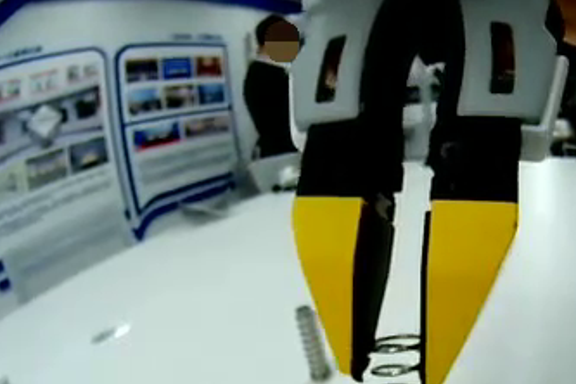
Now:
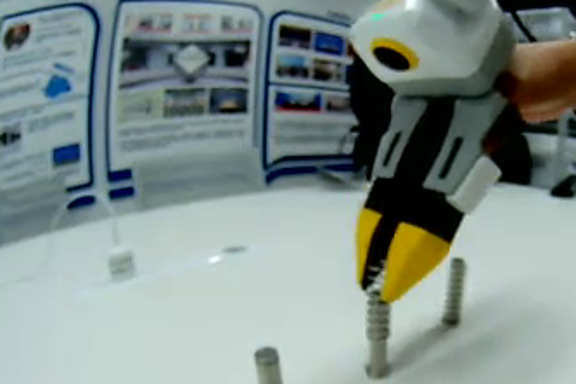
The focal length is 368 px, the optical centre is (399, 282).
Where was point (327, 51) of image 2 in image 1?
[177, 75]
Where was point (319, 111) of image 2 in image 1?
[179, 140]
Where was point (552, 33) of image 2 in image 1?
hidden
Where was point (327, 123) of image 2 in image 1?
[190, 150]
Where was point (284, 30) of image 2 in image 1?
[130, 65]
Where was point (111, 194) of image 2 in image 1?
[0, 287]
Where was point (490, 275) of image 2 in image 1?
hidden
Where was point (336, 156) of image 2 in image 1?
[205, 182]
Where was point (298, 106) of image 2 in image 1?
[157, 140]
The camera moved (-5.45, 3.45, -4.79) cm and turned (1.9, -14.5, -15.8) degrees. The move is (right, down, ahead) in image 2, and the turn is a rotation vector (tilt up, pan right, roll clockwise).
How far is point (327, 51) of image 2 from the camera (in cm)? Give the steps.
Same point in image 1: (177, 75)
Lens distortion: too large to triangulate
Depth by eye ≈ 220.8 cm
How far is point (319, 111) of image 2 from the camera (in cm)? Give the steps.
Same point in image 1: (179, 140)
Lens distortion: too large to triangulate
Depth by eye ≈ 234.6 cm
